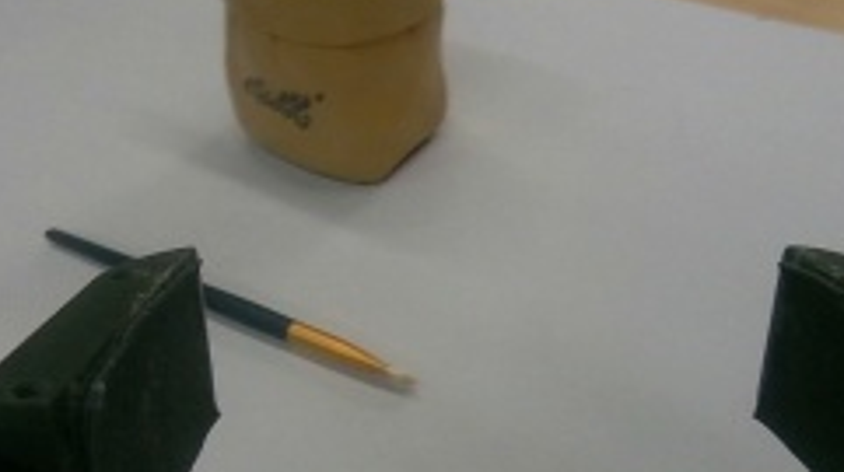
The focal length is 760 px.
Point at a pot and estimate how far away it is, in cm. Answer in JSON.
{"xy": [330, 40], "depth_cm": 24.6}
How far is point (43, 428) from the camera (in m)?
0.067
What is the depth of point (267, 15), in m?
0.250
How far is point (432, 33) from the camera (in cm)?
26.9
